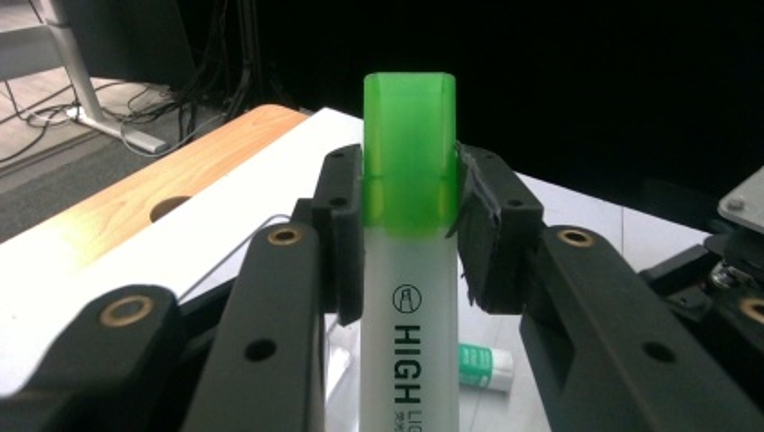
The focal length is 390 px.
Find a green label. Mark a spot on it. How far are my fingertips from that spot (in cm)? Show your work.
Where the fingertips would meet: pixel (399, 199), depth ≈ 10.8 cm
Green label: pixel (476, 359), depth ≈ 24.9 cm
Forward = object depth - fingertip depth = 24.9 - 10.8 = 14.1 cm
Right of the fingertips ≈ 5.6 cm
Down from the fingertips ≈ 9.6 cm
Total distance = √(forward² + right² + down²) = √(14.1² + 5.6² + 9.6²) = 18.0 cm
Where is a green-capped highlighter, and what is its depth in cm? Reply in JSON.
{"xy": [422, 101], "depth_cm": 9.0}
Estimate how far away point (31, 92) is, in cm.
167.2
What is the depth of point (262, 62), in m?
1.340
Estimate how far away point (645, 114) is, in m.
0.896
